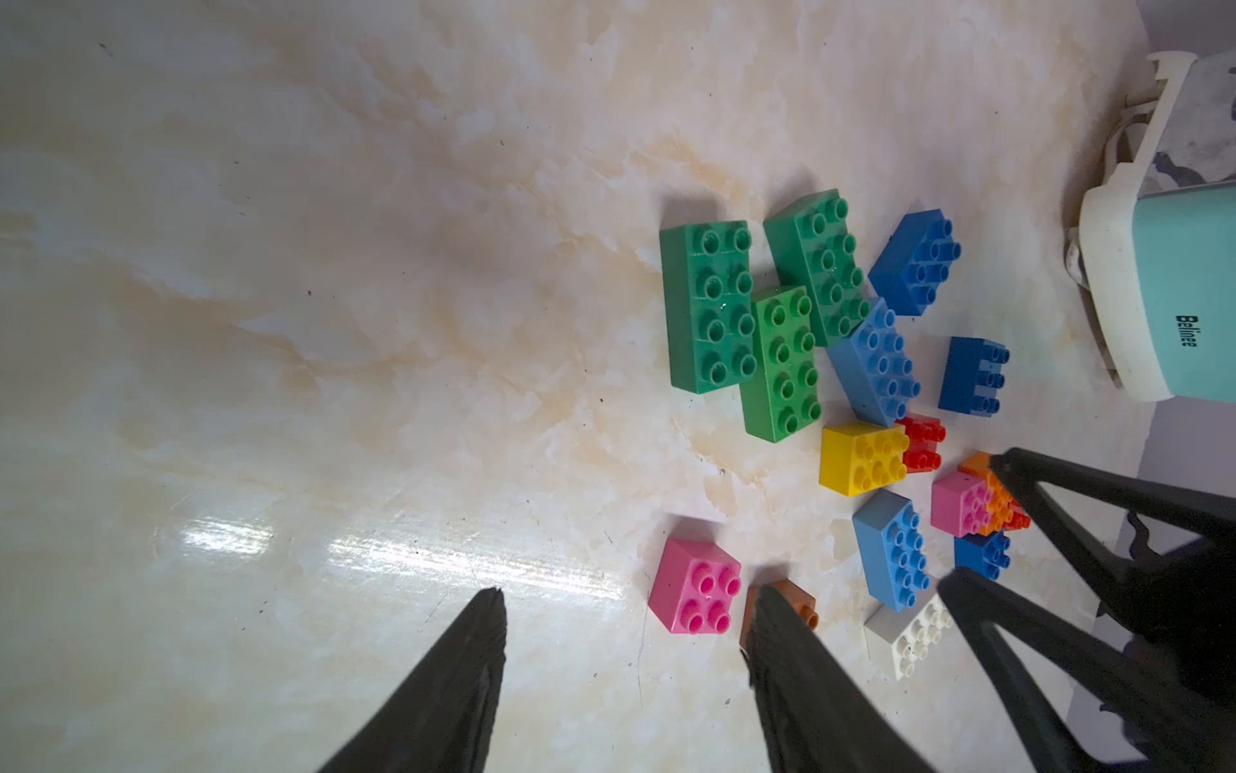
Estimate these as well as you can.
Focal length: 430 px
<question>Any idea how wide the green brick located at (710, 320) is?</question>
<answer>3.5 cm.</answer>
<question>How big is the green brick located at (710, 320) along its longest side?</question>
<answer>6.0 cm.</answer>
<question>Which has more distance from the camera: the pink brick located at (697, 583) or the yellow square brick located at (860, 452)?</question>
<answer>The yellow square brick.</answer>
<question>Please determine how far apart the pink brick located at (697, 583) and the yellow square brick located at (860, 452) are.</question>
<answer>11.4 cm.</answer>
